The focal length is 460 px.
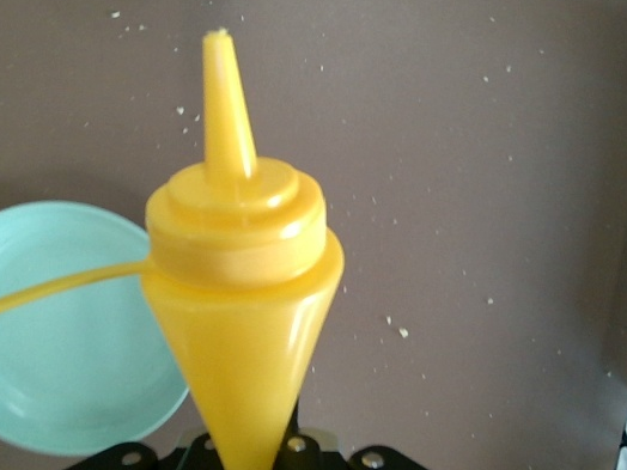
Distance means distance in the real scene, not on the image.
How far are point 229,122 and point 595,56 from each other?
14.77 inches

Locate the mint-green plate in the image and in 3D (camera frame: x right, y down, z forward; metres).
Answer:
[46,325], at (-0.209, 0.071, 0.351)

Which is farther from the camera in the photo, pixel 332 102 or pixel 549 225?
pixel 549 225

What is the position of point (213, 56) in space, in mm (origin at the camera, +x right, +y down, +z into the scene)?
(-55, -98, 255)

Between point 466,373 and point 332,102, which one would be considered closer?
point 332,102

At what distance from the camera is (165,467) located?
114mm

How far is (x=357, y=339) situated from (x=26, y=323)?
0.862 ft

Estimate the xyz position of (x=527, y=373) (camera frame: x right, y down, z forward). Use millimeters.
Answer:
(190, 124, 414)

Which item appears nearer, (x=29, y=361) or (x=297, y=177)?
(x=297, y=177)

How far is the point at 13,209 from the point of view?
311 millimetres

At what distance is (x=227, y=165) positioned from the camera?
96 mm

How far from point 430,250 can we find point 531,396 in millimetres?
172

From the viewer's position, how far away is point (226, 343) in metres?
0.091

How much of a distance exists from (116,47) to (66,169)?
3.75 inches

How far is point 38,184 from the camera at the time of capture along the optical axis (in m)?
0.334

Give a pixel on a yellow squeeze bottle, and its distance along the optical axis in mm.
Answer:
(236, 313), 88 mm

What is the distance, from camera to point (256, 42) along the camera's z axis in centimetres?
33.4

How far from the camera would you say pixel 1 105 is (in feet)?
1.052

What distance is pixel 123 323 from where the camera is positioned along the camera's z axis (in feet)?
1.170
